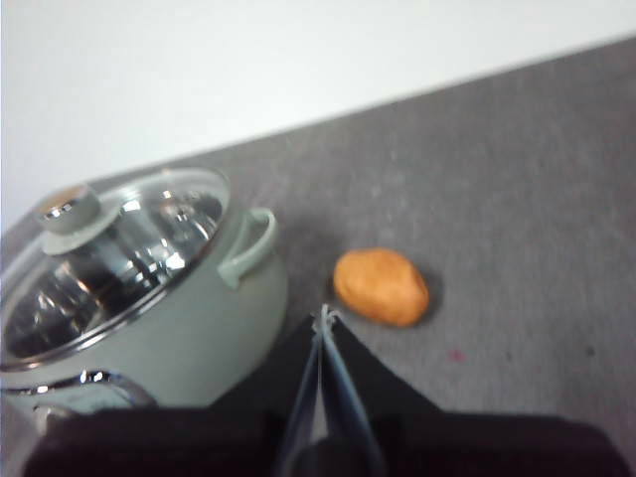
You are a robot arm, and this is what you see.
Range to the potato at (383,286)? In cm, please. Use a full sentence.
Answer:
From the viewpoint of this photo, the potato at (383,286) is 35.8 cm away.
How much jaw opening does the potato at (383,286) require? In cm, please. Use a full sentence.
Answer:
The real-world width of the potato at (383,286) is close to 8.6 cm.
